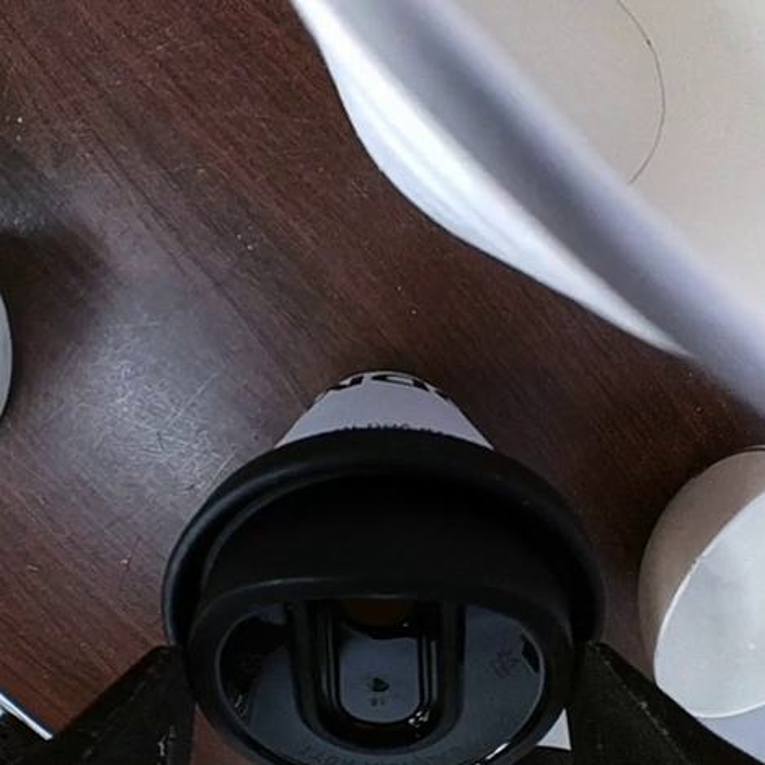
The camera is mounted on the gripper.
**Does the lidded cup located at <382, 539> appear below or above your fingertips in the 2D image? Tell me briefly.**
The lidded cup located at <382, 539> appears above the fingertips in the 2D image.

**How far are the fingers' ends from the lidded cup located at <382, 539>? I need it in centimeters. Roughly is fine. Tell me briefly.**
Close to 3cm.

